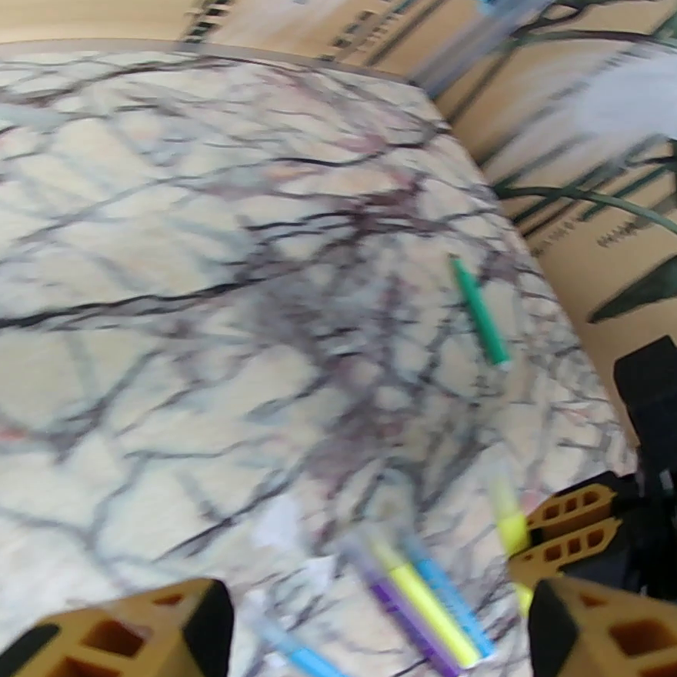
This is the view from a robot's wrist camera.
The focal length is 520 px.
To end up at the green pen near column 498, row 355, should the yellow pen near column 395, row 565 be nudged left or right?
right
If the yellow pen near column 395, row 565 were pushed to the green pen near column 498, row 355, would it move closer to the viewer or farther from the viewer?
farther
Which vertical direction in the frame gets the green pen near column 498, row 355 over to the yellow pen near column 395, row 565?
down
